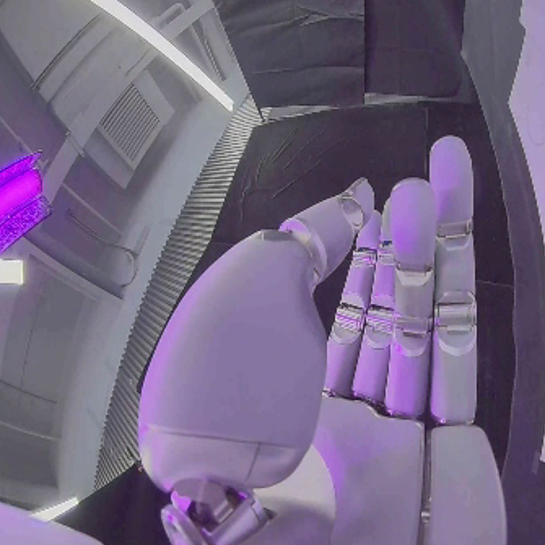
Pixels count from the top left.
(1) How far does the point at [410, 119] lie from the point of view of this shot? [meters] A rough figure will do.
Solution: About 0.85 meters.
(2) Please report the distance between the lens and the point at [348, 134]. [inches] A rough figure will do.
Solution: Around 39 inches.
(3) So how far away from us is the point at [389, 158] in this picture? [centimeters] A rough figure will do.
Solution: Somewhere near 83 centimeters.
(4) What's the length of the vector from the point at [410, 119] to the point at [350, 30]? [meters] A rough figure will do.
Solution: It comes to 0.47 meters.
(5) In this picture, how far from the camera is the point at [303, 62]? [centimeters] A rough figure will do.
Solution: Roughly 101 centimeters from the viewpoint.
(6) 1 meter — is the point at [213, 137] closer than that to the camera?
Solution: No
